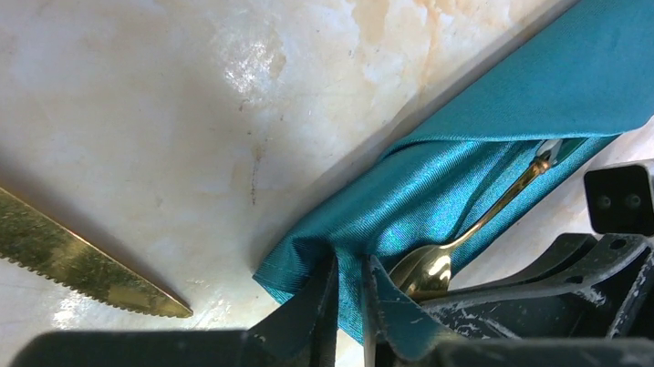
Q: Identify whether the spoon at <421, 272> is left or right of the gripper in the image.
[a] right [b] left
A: a
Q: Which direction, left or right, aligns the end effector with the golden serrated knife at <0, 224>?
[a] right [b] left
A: b
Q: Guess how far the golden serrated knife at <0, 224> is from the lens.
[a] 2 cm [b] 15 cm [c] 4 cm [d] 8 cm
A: d
